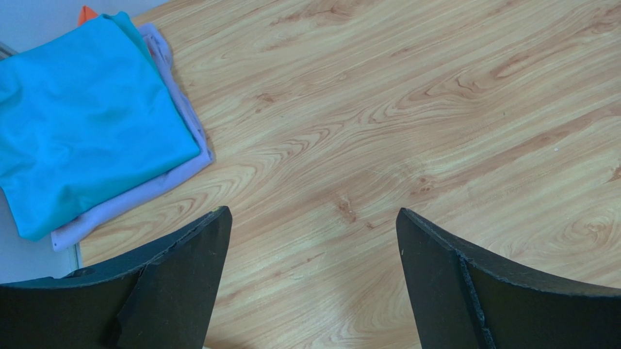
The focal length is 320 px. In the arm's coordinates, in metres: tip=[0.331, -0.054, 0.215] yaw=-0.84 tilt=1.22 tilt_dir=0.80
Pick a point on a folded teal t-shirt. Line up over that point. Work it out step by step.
Folded teal t-shirt: at (80, 123)
Going straight down, the gripper lands at: (347, 257)
Offset right in the picture ≈ -0.291 m
Offset up in the picture ≈ 0.138 m
Picture right, in the arm's axes = (cos(yaw), sin(yaw)) = (cos(-0.84), sin(-0.84)) = (0.667, -0.745)
Picture up, in the arm's axes = (-sin(yaw), cos(yaw)) = (0.745, 0.667)
Move = offset right · picture right + offset up · picture up = -0.291 · (0.667, -0.745) + 0.138 · (0.745, 0.667) = (-0.091, 0.309) m
Target = tip + move = (0.331, -0.054) + (-0.091, 0.309) = (0.240, 0.255) m
Length of the move = √((-0.091)² + 0.309²) = 0.322 m
Lined up to begin with (within 0.02 m)? 0.322 ≥ 0.02, so no
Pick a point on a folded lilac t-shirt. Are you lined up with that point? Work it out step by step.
Folded lilac t-shirt: at (175, 94)
Going straight down, the gripper lands at: (347, 257)
Offset right in the picture ≈ -0.213 m
Offset up in the picture ≈ 0.199 m
Picture right, in the arm's axes = (cos(yaw), sin(yaw)) = (cos(-0.84), sin(-0.84)) = (0.667, -0.745)
Picture up, in the arm's axes = (-sin(yaw), cos(yaw)) = (0.745, 0.667)
Move = offset right · picture right + offset up · picture up = -0.213 · (0.667, -0.745) + 0.199 · (0.745, 0.667) = (0.006, 0.291) m
Target = tip + move = (0.331, -0.054) + (0.006, 0.291) = (0.337, 0.237) m
Length of the move = √(0.006² + 0.291²) = 0.291 m
Lined up (within 0.02 m)? 0.291 ≥ 0.02, so no
